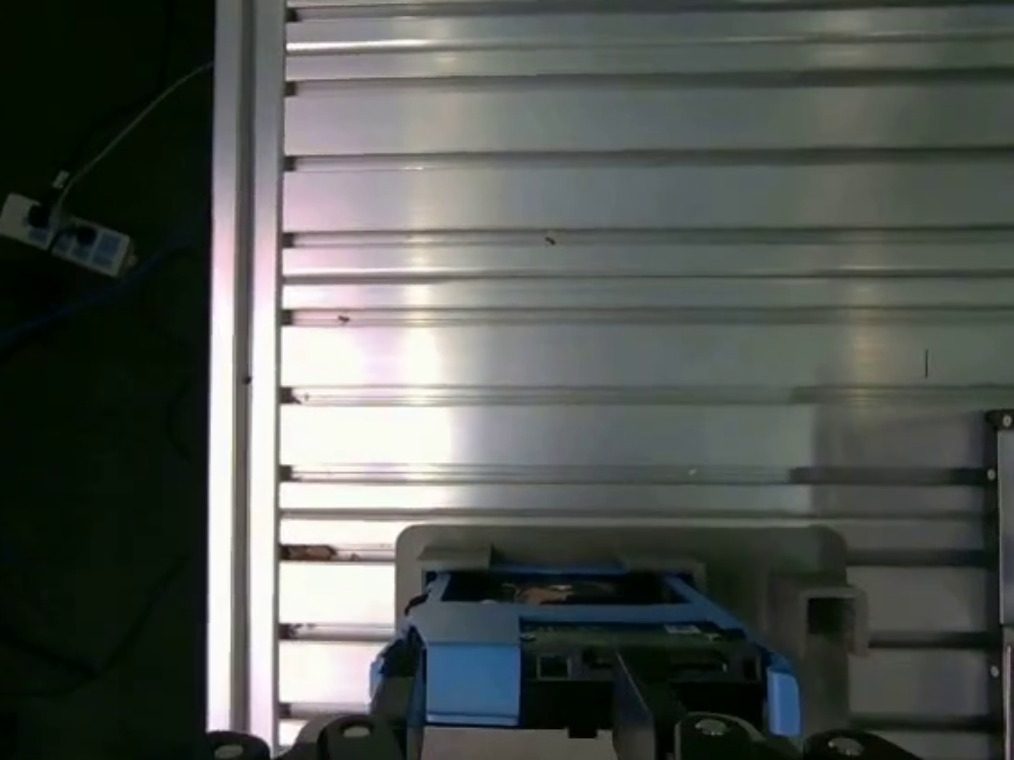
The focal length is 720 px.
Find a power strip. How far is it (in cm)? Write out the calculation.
Location: (92, 247)
Edges: (2, 213), (132, 261)
Span in the image = √((132 - 2)² + (261 - 213)²) = 139 px
Actual span ≈ 23.9 cm
Distance from the camera = focal length × actual span / span in the image = 720 × 23.9 / 139 = 123.8 cm
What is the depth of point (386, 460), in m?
0.363
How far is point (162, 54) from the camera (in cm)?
124.3
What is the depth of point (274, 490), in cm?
36.4
